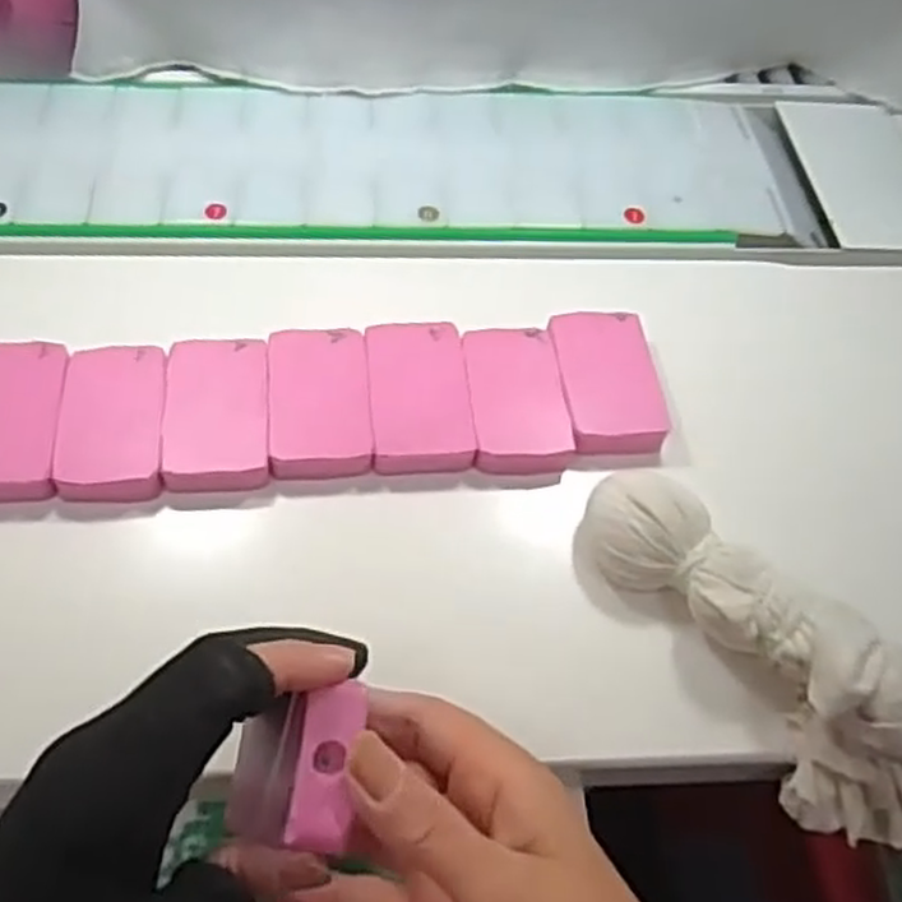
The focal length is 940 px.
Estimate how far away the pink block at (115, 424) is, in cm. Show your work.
Edge pixels: (111, 347), (111, 502)
Actual size ≈ 6.9 cm
Size in the image = 502 - 347 = 155 px
Depth = focal length * actual size / size in the image = 940 * 6.9 / 155 = 41.8 cm
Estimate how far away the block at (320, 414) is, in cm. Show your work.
Edge pixels: (320, 330), (320, 479)
Actual size ≈ 6.8 cm
Size in the image = 479 - 330 = 149 px
Depth = focal length * actual size / size in the image = 940 * 6.8 / 149 = 42.9 cm
